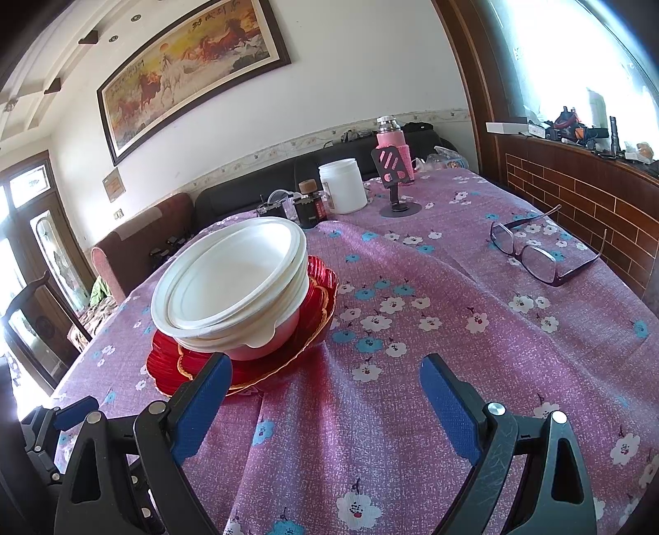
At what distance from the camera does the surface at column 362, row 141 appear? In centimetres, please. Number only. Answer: 143.4
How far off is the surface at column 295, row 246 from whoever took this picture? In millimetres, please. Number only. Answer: 187
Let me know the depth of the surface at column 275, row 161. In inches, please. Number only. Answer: 66.9
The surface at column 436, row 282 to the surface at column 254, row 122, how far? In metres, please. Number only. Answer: 1.869
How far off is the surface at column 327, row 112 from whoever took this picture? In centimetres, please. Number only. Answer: 147.9
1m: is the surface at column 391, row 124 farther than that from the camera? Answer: no
